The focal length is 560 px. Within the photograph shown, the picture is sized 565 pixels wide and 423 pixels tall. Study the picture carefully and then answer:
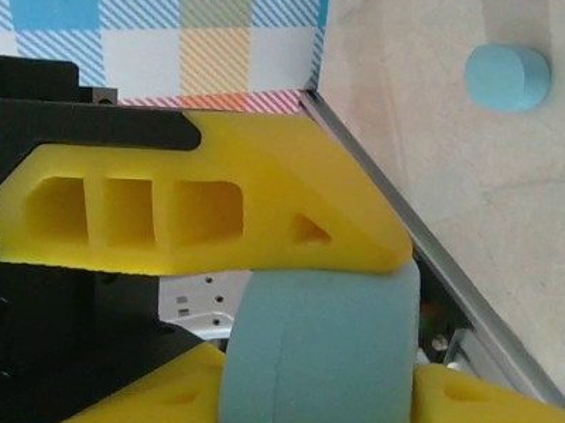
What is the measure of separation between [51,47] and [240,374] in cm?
63.0

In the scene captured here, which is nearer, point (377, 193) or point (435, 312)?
point (377, 193)

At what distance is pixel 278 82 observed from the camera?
28.75 inches

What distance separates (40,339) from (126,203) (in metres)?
0.057

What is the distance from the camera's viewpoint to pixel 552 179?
0.338 m

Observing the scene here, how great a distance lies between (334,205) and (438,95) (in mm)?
395

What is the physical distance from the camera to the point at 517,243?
0.378m

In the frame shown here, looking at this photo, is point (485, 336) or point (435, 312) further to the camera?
point (435, 312)

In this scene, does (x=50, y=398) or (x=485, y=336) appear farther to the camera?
(x=485, y=336)

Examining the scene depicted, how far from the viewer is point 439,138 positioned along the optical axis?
1.477 feet

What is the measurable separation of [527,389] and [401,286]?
0.365 meters

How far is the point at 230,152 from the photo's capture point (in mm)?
82

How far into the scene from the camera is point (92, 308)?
0.137m

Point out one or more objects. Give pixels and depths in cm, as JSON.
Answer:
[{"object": "light-blue round charging case", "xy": [319, 396], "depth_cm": 7.5}]

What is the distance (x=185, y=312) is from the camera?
1.507ft

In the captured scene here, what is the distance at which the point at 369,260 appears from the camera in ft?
0.270

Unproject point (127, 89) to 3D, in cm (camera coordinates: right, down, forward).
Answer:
(-18.6, -14.8, 67.3)

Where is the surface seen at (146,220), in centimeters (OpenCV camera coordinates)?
(-2.2, 0.1, 9.1)
